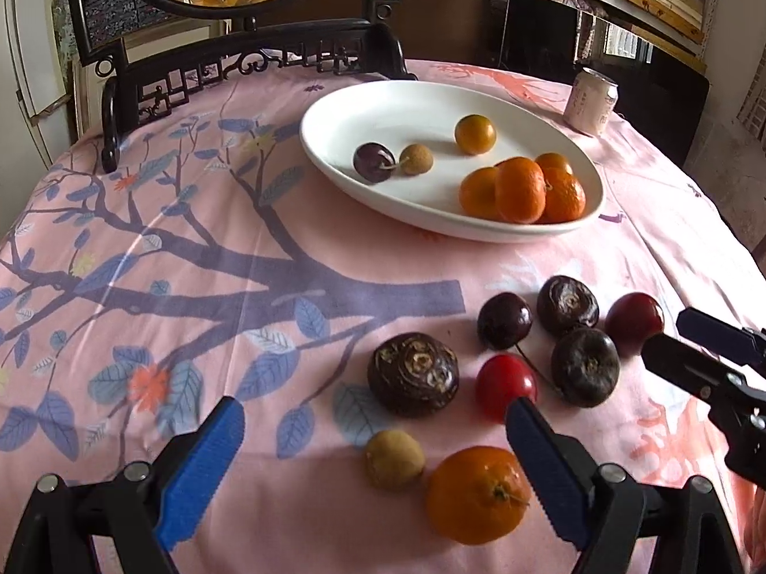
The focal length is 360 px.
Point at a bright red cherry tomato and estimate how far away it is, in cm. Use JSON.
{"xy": [505, 385], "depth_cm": 14.1}
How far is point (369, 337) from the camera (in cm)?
17.8
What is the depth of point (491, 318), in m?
0.168
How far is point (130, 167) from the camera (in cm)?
28.0
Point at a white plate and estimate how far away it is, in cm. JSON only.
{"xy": [374, 108], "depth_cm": 31.1}
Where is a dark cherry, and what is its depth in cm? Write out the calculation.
Position in the image: (374, 163)
Edges: (357, 147), (390, 177)
Span in the image = sqrt((390 - 357)^2 + (177 - 147)^2) = 45 px
Physical span: about 3.2 cm
Distance from the camera = focal length * physical span / span in the image = 360 * 3.2 / 45 = 25.6 cm
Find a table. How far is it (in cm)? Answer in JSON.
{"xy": [200, 293], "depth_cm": 18.9}
